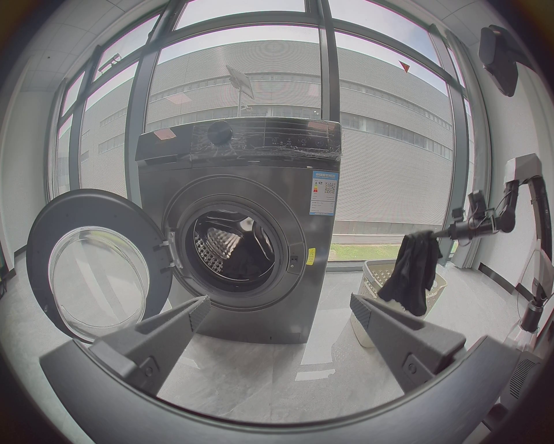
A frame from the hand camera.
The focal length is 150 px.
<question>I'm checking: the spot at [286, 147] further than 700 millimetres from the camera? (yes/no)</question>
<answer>no</answer>
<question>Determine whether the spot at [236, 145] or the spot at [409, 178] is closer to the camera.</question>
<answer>spot at [236, 145]</answer>
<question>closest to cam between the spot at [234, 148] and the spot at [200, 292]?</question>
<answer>spot at [234, 148]</answer>
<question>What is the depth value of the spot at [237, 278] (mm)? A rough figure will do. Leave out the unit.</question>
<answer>542</answer>
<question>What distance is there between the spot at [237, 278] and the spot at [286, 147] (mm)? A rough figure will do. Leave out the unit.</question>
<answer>474</answer>
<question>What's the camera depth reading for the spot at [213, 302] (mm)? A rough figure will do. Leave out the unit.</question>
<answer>488</answer>
